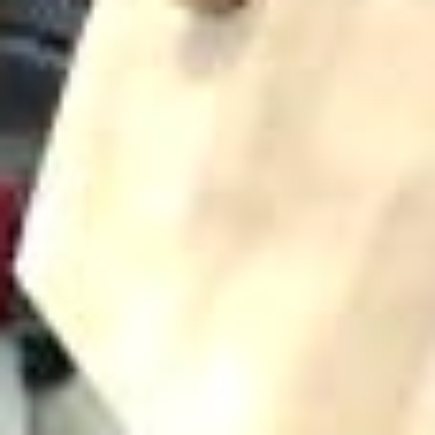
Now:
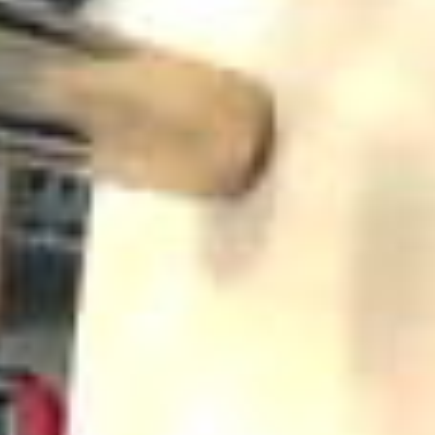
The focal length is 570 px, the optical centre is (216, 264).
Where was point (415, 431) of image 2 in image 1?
[319, 197]
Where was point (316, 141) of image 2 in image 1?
out of view
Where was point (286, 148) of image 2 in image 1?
out of view
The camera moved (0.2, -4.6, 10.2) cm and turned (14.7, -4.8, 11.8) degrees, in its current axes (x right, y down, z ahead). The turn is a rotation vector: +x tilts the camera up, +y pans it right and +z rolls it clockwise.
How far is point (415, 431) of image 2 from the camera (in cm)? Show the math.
Same point in image 1: (319, 197)
Lens distortion: too large to triangulate
Depth ≈ 26.0 cm
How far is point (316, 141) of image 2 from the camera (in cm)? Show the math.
Same point in image 1: out of view, so can't triangulate
Depth ≈ 35.0 cm
